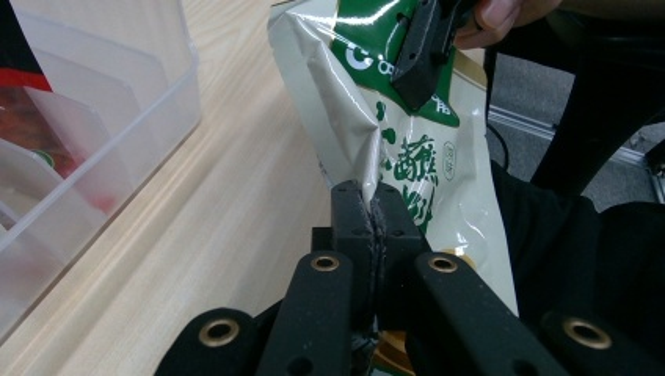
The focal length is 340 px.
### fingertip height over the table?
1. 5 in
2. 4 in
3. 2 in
2

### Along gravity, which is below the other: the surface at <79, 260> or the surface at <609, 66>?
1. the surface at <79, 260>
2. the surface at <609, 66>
1

